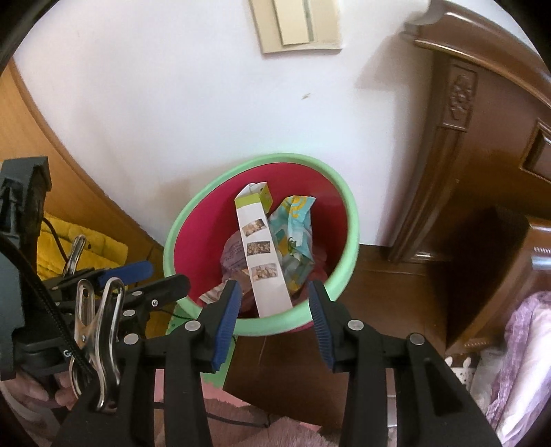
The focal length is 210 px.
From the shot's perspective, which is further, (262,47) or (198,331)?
(262,47)

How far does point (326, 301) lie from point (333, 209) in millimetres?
204

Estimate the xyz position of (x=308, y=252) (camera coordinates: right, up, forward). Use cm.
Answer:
(4.2, -3.1, 26.8)

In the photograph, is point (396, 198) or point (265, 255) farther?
point (396, 198)

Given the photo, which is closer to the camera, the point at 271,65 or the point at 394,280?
the point at 271,65

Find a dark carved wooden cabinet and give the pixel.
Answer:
(475,171)

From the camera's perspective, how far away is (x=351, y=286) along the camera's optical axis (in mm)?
407

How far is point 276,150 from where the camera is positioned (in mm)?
298

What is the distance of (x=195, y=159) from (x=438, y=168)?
37.7 centimetres

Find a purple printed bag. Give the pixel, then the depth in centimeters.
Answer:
(234, 254), 33.9 centimeters

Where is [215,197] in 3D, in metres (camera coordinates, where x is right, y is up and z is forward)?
(-0.096, 0.049, 0.323)

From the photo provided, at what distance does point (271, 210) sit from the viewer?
1.180 ft

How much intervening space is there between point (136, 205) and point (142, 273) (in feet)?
1.660

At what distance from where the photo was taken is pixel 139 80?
0.209 metres

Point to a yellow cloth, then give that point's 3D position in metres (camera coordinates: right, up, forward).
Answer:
(103, 251), at (-0.536, -0.069, 0.496)

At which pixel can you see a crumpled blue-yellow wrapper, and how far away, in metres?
(295, 226), 0.284 metres

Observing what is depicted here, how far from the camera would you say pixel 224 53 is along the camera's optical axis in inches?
6.98

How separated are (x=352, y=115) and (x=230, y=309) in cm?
24.2

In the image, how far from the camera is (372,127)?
0.724 ft

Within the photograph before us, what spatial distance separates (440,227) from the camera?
0.937 feet

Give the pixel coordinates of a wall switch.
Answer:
(295, 24)

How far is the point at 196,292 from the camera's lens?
0.275m
